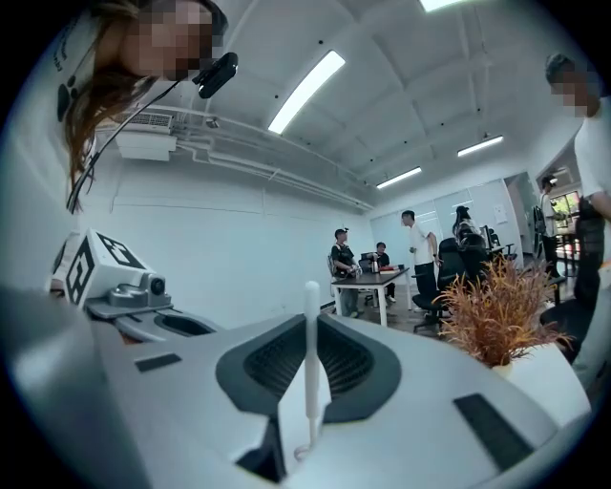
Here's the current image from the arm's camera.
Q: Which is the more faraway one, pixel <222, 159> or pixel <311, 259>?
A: pixel <311, 259>
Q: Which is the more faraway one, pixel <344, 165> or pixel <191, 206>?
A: pixel <344, 165>
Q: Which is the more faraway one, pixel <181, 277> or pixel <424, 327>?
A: pixel <181, 277>
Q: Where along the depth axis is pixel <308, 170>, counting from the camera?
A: roughly 3.47 m
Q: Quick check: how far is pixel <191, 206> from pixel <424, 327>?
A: roughly 3.95 m
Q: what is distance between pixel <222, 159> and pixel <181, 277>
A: roughly 1.92 m
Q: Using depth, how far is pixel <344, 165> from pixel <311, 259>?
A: roughly 2.94 m
